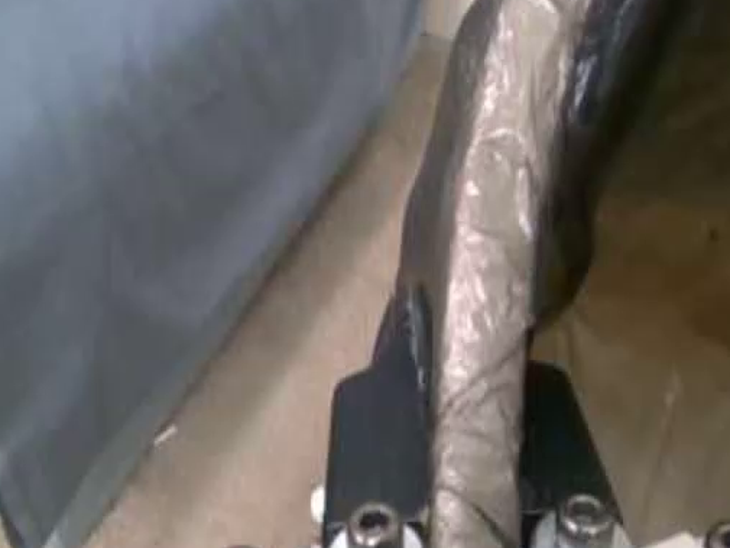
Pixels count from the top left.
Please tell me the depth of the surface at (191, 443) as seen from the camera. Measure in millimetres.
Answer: Roughly 664 mm
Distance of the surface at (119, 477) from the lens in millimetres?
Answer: Roughly 594 mm
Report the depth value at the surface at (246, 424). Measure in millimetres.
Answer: Roughly 676 mm
